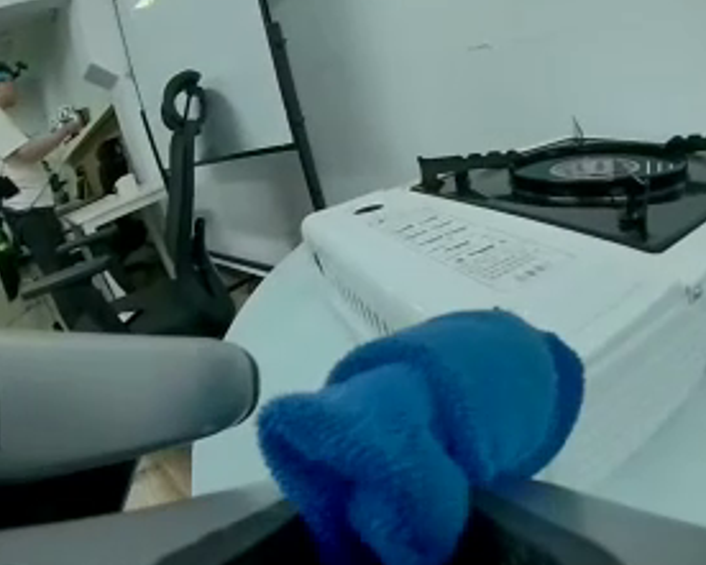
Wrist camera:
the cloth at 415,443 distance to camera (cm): 7.3
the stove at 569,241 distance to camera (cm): 15.3
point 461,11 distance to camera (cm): 79.3
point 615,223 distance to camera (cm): 15.8
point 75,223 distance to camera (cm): 178.7
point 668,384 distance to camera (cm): 12.4
